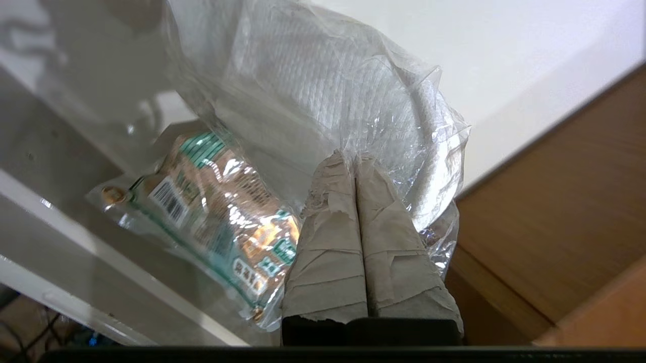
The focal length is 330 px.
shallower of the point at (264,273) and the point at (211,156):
The point at (211,156).
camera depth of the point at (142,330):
11.7 inches.
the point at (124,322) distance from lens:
11.2 inches.
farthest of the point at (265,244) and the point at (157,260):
The point at (265,244).
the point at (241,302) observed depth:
16.9 inches.
